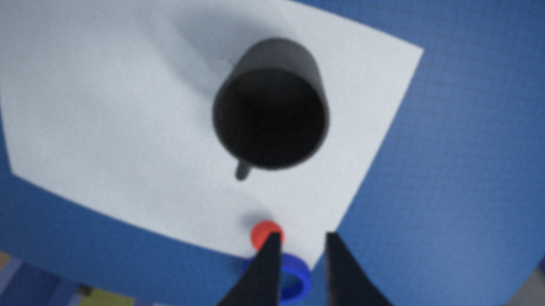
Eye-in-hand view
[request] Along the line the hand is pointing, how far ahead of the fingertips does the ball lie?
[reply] Looks like 5.6 inches.
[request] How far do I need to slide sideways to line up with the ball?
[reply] I'd say 1.5 inches to the left.
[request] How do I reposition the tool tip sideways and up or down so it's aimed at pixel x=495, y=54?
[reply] The offset is 7.7 inches to the right and 1.6 inches up.
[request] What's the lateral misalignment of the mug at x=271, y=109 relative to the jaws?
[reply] 1.0 inches to the left to line up with the mug at x=271, y=109.
